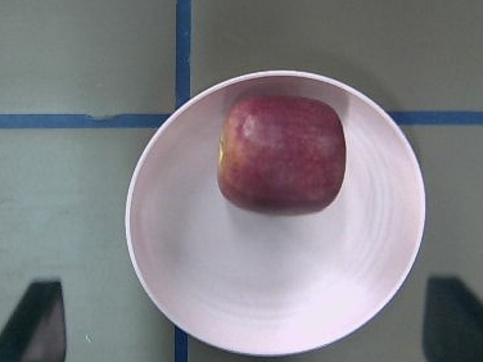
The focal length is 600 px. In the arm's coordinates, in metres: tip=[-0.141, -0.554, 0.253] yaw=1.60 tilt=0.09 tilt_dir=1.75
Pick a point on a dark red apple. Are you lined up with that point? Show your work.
Dark red apple: pixel (281, 163)
Spot straight below the gripper: (194, 134)
Offset right in the image ≈ 0.045 m
Offset up in the image ≈ -0.005 m
Image right, in the arm's axes = (cos(yaw), sin(yaw)) = (cos(1.60), sin(1.60)) = (-0.029, 1.000)
Image up, in the arm's axes = (-sin(yaw), cos(yaw)) = (-1.000, -0.029)
Move = offset right × image right + offset up × image up = 0.045 × (-0.029, 1.000) + (-0.005) × (-1.000, -0.029) = (0.004, 0.045) m
Goal = tip + move = (-0.141, -0.554) + (0.004, 0.045) = (-0.137, -0.509) m
Length of the move = √(0.004² + 0.045²) = 0.045 m
Lined up (within 0.02 m)? 0.045 ≥ 0.02, so no
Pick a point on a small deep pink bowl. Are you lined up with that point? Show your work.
Small deep pink bowl: pixel (253, 283)
Spot straight below the gripper: (194, 134)
Offset right in the image ≈ 0.041 m
Offset up in the image ≈ -0.111 m
Image right, in the arm's axes = (cos(yaw), sin(yaw)) = (cos(1.60), sin(1.60)) = (-0.029, 1.000)
Image up, in the arm's axes = (-sin(yaw), cos(yaw)) = (-1.000, -0.029)
Move = offset right × image right + offset up × image up = 0.041 × (-0.029, 1.000) + (-0.111) × (-1.000, -0.029) = (0.110, 0.044) m
Goal = tip + move = (-0.141, -0.554) + (0.110, 0.044) = (-0.031, -0.510) m
Length of the move = √(0.110² + 0.044²) = 0.118 m
Lined up (within 0.02 m)? 0.118 ≥ 0.02, so no
